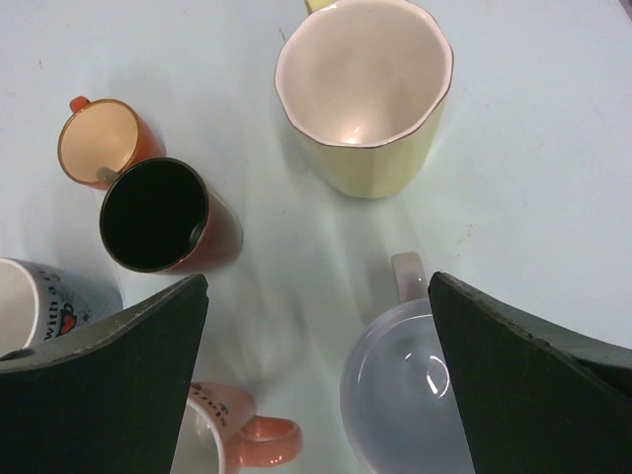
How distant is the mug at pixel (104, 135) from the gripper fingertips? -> 8.6 in
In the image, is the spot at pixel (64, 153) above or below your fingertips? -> above
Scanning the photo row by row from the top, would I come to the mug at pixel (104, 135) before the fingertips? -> yes
